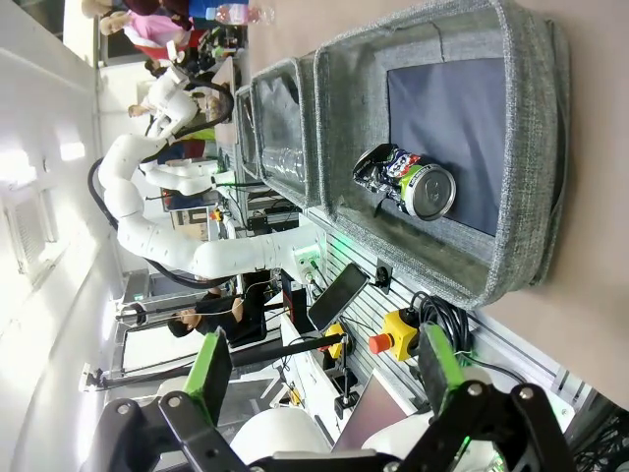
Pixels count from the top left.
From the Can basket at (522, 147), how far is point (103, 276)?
5044 mm.
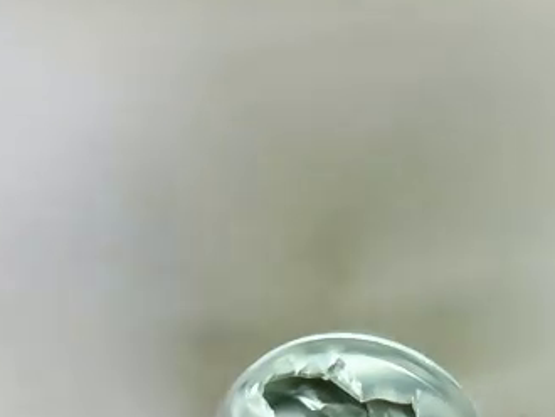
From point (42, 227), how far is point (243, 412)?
84 mm.
